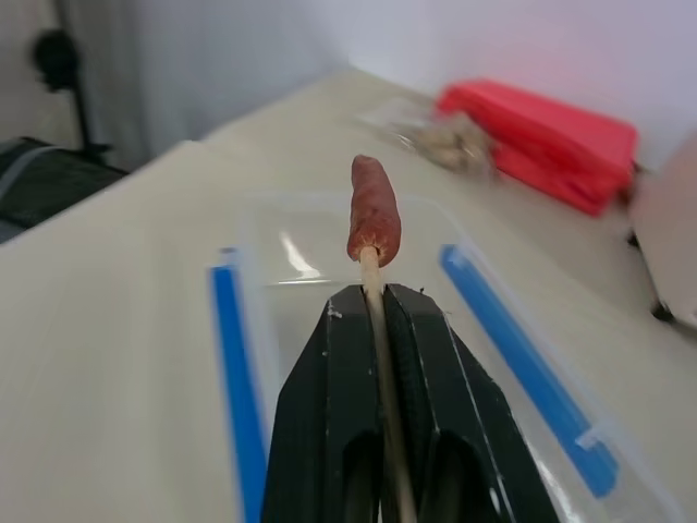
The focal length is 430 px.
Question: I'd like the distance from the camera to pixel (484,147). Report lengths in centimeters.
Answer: 49.8

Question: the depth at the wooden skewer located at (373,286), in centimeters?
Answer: 9.6

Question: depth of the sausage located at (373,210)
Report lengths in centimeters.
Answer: 12.5

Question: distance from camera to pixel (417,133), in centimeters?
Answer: 51.6

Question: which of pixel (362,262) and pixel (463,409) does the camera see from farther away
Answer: pixel (362,262)

